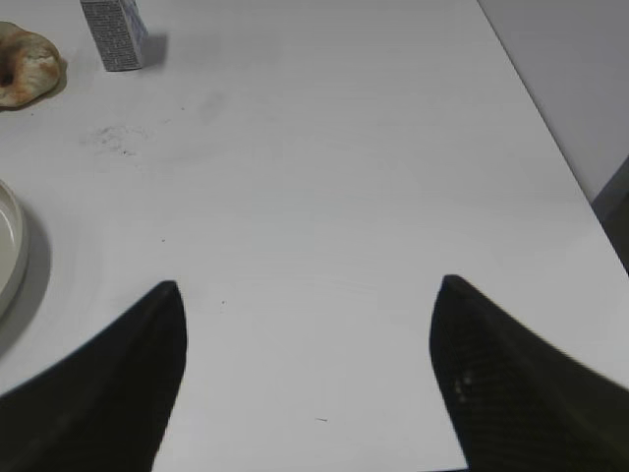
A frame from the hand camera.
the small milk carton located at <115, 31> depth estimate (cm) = 46.8
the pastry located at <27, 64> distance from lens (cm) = 46.5
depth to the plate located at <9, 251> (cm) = 36.5
